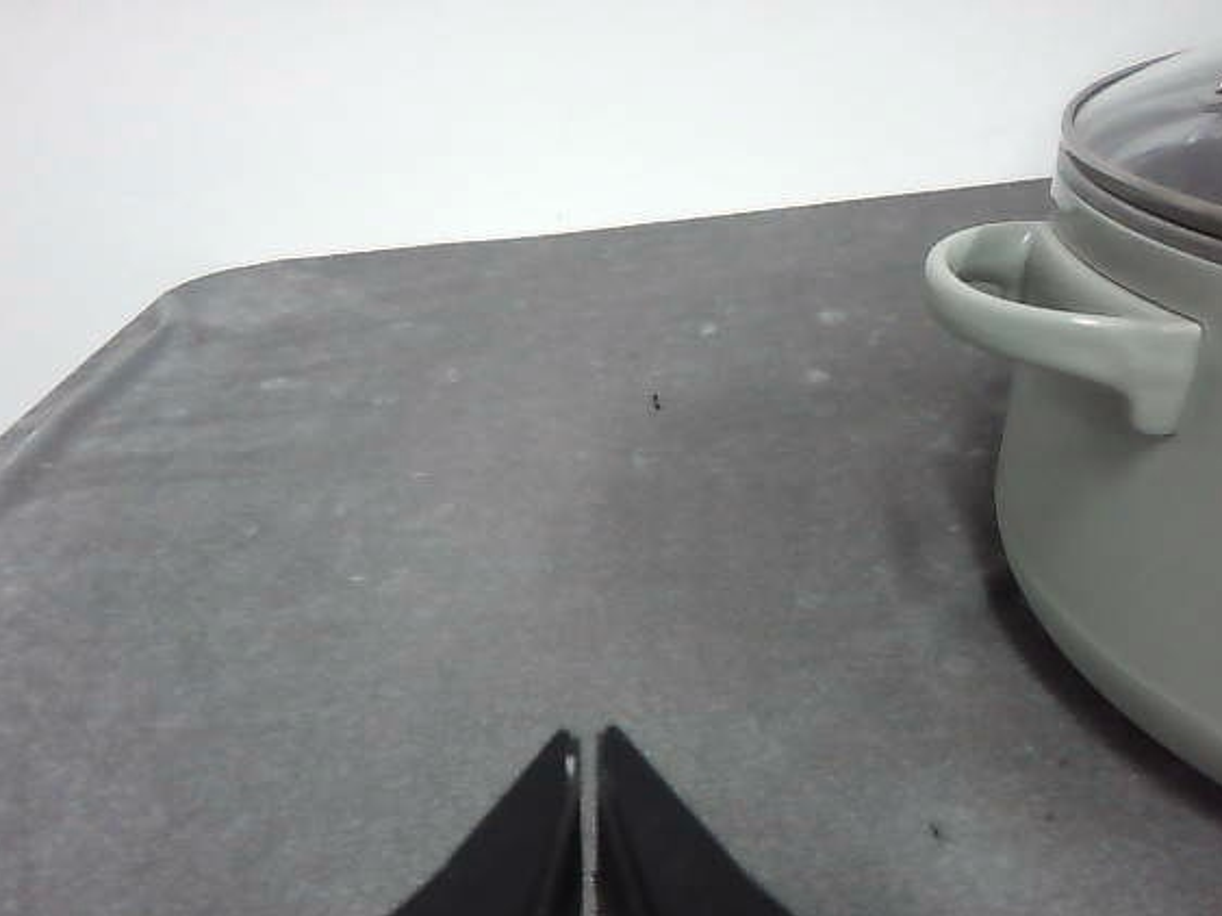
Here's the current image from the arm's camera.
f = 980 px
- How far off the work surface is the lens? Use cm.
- The lens's height over the work surface is 21.1 cm.
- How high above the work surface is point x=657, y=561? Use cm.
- Relative to the work surface, the height of point x=657, y=561 is 0.0 cm.
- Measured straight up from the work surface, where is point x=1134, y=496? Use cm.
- Measured up from the work surface, point x=1134, y=496 is at 8.4 cm.
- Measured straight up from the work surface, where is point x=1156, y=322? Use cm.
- Relative to the work surface, the height of point x=1156, y=322 is 12.4 cm.
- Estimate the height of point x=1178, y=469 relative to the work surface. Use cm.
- Relative to the work surface, the height of point x=1178, y=469 is 9.5 cm.
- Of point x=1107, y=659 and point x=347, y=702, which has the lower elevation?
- The one that's lower is point x=347, y=702.
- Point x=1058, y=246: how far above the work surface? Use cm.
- Relative to the work surface, the height of point x=1058, y=246 is 12.6 cm.
